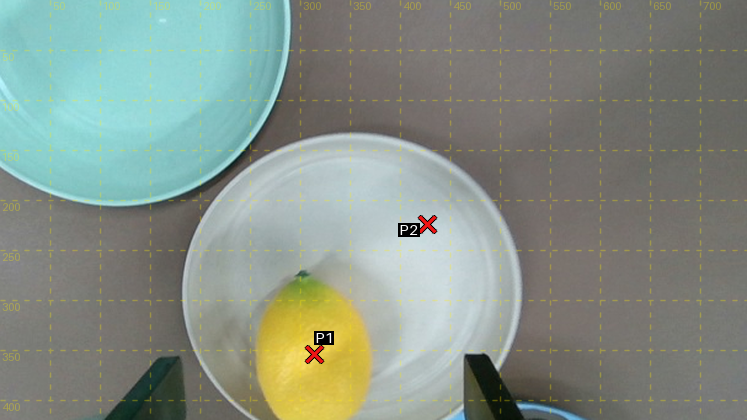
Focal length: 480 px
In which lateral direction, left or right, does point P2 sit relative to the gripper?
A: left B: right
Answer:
B
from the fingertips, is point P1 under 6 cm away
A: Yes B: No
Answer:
B
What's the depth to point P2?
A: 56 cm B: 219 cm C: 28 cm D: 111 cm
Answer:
C
